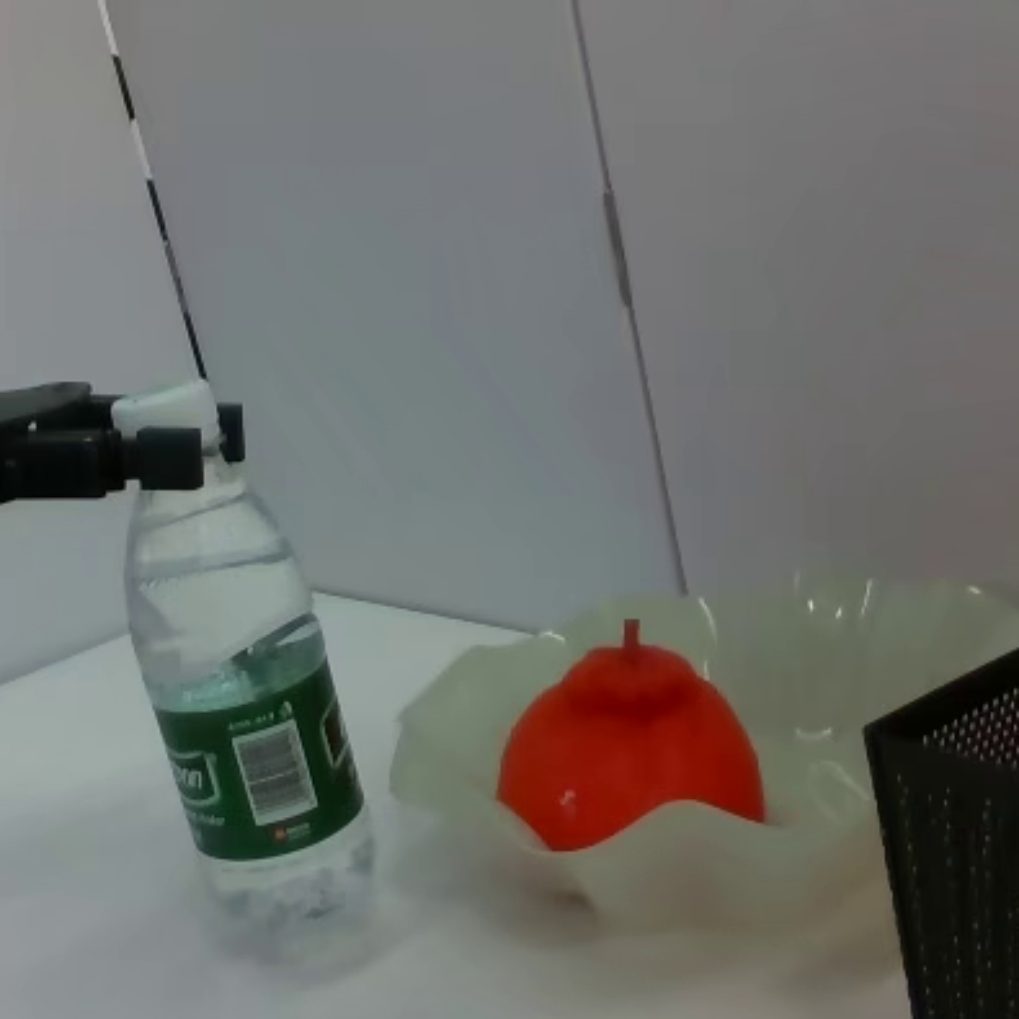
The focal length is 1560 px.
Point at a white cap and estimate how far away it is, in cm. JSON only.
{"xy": [187, 406], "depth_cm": 49.7}
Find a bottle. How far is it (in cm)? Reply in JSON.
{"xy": [225, 630], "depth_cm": 50.4}
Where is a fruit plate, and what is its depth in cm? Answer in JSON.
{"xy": [811, 656], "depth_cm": 59.5}
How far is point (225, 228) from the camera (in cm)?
91.8
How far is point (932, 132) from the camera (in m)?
0.510
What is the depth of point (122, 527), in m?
1.007
